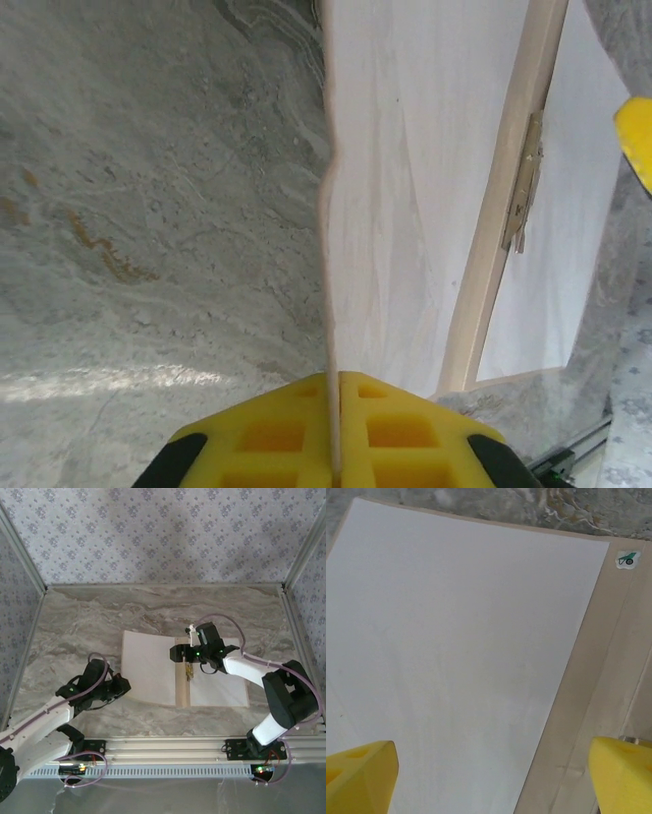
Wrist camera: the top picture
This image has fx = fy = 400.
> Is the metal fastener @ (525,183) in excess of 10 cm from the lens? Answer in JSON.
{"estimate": true}
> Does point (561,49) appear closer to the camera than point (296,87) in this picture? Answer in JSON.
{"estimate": false}
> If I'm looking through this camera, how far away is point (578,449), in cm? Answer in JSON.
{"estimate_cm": 53.5}
